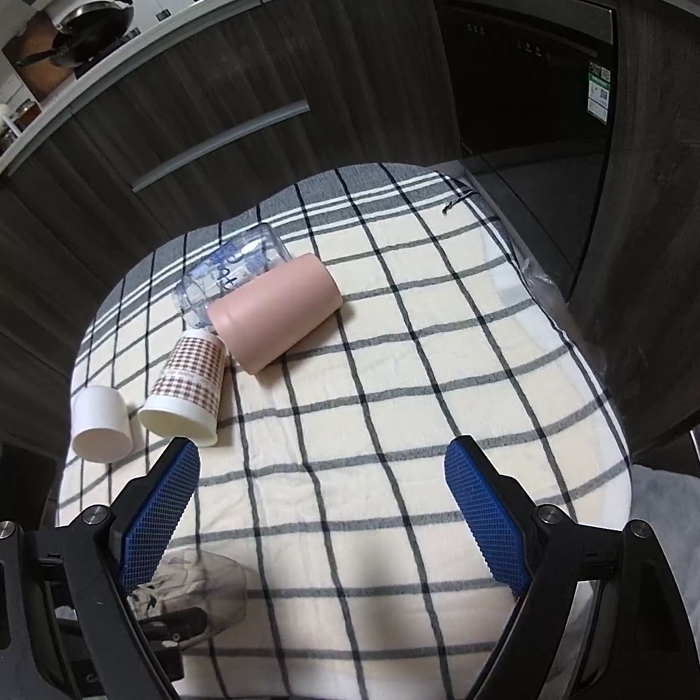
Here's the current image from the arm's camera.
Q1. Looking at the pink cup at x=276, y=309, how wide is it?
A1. 67 millimetres

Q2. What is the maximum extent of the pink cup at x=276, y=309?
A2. 106 millimetres

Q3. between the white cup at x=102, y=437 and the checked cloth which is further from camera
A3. the white cup

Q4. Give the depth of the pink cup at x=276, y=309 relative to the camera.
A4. 295 millimetres

